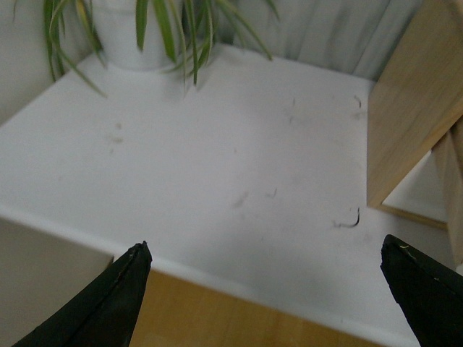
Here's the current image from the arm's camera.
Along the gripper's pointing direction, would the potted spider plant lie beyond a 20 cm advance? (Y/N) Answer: Y
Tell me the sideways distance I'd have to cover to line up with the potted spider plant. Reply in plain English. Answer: The horizontal offset in the image from the tool tip to the potted spider plant is 9.5 cm to the left.
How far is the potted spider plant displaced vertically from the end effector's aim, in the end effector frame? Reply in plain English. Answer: Seen from the wrist camera, the potted spider plant sits off the gripper axis vertically, at 6.2 cm up.
